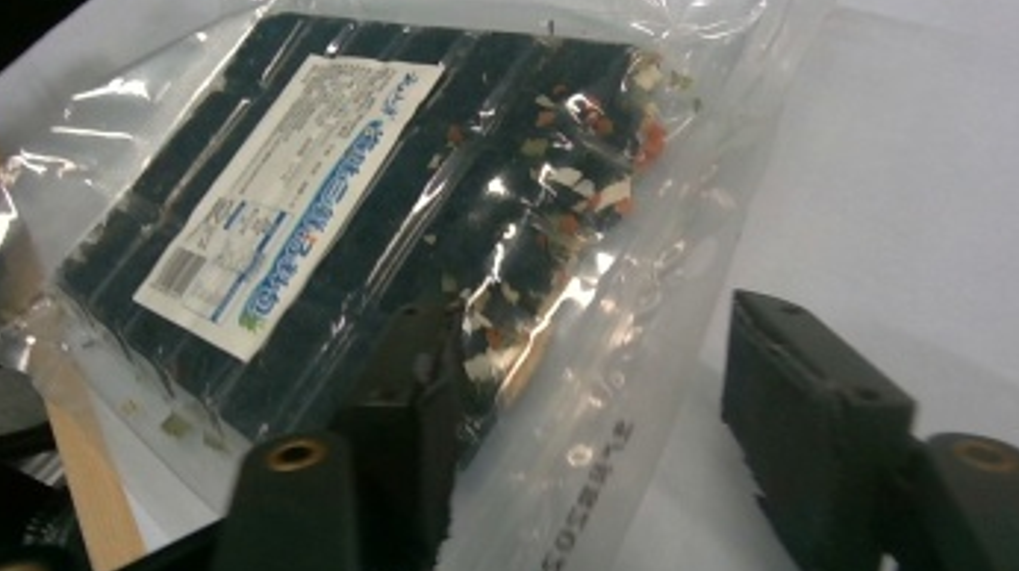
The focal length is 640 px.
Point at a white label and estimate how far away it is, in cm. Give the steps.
Position in the image: (269, 216)
Edge pixels: (191, 332), (377, 63)
Span in pixels = sqrt((377 - 191)**2 + (332 - 63)**2) = 327 px
Real span ~ 9.3 cm
Depth = focal length * real span / span in pixels = 640 * 9.3 / 327 = 18.2 cm
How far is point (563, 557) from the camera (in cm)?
12.7
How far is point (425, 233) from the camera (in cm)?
15.0
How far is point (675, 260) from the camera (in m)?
0.146
